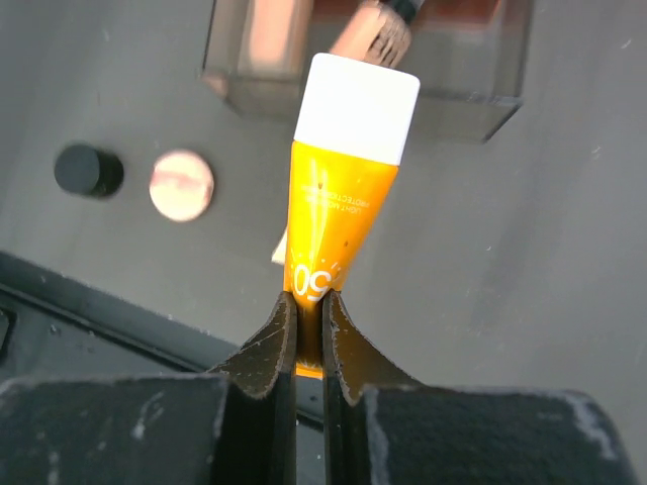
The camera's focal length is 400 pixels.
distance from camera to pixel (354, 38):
221 millimeters.
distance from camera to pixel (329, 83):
111 millimeters.
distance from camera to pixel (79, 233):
370 millimeters.
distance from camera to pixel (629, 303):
293 millimeters.
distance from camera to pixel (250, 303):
340 millimeters.
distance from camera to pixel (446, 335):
314 millimeters.
